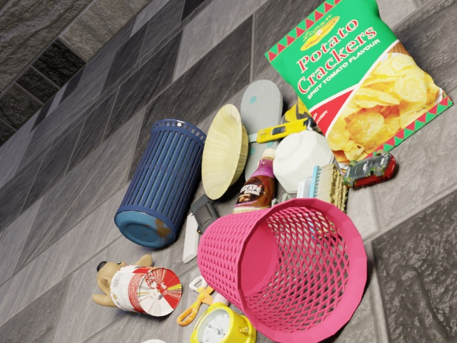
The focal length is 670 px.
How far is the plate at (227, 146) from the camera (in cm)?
129.3
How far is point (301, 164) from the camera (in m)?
1.11
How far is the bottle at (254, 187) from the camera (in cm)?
116.4
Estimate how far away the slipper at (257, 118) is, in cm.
130.5
